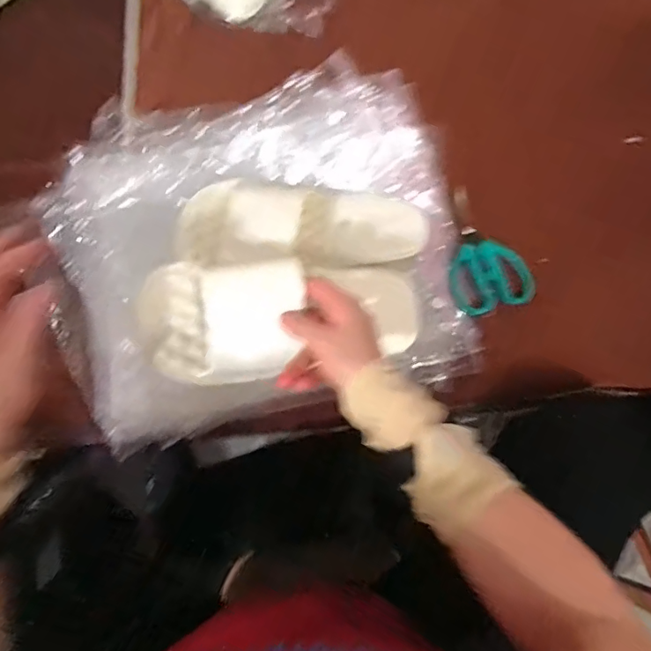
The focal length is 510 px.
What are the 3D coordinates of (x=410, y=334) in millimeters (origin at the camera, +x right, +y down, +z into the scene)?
(92, 9, 542)

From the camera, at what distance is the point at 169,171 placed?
586 mm

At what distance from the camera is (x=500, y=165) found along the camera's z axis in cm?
69.4

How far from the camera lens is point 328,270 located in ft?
1.73

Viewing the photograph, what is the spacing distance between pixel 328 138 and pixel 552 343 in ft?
1.27

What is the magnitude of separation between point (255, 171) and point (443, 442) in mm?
384

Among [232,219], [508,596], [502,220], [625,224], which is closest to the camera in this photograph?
[508,596]

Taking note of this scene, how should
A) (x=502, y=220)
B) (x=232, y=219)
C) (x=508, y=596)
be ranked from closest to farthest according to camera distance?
(x=508, y=596) < (x=232, y=219) < (x=502, y=220)

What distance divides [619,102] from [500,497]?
1.821 feet

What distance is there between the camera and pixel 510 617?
0.34 m

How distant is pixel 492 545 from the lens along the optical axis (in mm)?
350

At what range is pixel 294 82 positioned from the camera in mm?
576

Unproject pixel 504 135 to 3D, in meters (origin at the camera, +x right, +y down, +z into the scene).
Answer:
(0.249, -0.265, 0.687)

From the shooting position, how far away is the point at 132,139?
588 millimetres

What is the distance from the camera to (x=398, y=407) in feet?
1.21

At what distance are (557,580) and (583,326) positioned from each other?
1.320 ft

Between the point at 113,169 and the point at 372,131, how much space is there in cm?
29.0

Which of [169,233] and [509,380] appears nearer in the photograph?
[169,233]

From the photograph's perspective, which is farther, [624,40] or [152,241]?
[624,40]

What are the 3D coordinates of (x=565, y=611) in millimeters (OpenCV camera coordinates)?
(151, 179, 319)

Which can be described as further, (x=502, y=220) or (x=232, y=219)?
(x=502, y=220)

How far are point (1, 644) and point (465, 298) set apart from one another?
1.644ft

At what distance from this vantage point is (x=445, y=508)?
36.6 cm
